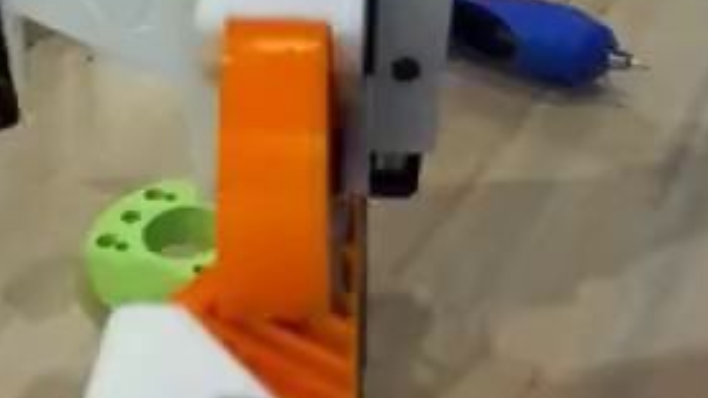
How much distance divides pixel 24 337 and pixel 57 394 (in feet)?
0.127

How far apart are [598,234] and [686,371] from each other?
90 mm

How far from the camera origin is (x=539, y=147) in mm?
516

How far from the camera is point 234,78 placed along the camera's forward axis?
0.161 m

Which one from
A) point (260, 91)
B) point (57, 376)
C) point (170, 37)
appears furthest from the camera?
point (57, 376)

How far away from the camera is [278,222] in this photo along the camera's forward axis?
151 millimetres

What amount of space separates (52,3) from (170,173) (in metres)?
0.217

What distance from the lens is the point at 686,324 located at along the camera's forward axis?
405 mm

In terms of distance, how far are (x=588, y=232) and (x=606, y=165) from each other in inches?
2.33

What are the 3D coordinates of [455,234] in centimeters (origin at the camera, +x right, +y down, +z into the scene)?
(4.9, 1.7, 45.4)

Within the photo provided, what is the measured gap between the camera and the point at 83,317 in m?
0.412

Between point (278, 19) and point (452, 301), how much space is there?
263 millimetres

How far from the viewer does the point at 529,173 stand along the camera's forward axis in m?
0.495

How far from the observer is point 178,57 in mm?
265

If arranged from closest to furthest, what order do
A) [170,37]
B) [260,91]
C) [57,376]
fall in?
[260,91], [170,37], [57,376]

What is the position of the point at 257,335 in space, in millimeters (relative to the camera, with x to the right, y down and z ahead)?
(-15, 22, 150)

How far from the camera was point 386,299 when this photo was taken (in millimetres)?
418

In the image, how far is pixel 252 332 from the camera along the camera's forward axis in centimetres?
15.1

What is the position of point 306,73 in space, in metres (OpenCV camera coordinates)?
(-0.008, -0.022, 0.161)

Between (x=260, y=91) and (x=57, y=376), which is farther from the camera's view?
(x=57, y=376)

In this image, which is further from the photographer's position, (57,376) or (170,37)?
(57,376)

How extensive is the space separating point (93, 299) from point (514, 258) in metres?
0.194
